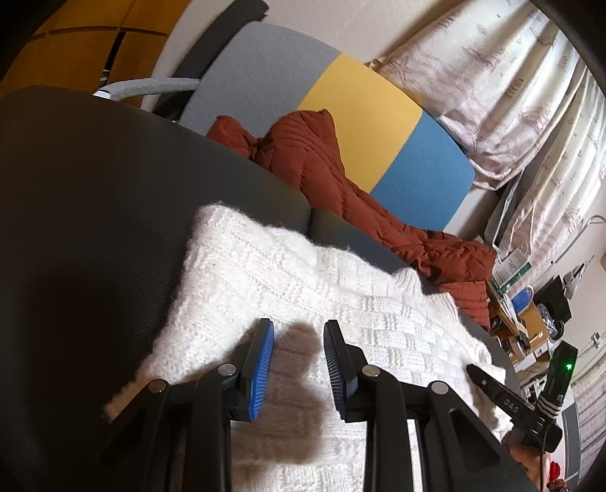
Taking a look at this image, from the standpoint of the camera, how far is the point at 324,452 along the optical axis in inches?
3.52

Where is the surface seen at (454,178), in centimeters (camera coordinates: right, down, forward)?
(64.2, -35.0, 75.1)

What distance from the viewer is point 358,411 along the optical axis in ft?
0.220

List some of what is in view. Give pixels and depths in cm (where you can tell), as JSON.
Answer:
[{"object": "white knitted sweater", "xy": [303, 299], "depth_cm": 15.4}, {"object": "dark table", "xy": [95, 212]}]

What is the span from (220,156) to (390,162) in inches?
26.64

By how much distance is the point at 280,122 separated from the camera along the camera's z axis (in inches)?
19.53

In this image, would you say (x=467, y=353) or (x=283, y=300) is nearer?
(x=283, y=300)

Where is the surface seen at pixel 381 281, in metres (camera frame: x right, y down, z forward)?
(0.083, 0.017, 0.220)

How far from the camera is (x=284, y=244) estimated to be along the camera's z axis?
17.7 cm

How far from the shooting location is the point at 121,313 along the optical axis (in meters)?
0.094

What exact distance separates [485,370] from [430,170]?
2.460ft

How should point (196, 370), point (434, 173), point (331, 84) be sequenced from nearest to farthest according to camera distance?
point (196, 370) < point (331, 84) < point (434, 173)

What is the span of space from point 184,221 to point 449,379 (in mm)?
281

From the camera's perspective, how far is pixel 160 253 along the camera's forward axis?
0.131 meters

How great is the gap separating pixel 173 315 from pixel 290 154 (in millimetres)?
449

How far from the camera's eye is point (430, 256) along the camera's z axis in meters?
0.392

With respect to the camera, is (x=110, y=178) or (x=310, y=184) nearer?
(x=110, y=178)

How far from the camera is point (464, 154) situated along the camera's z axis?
0.730m
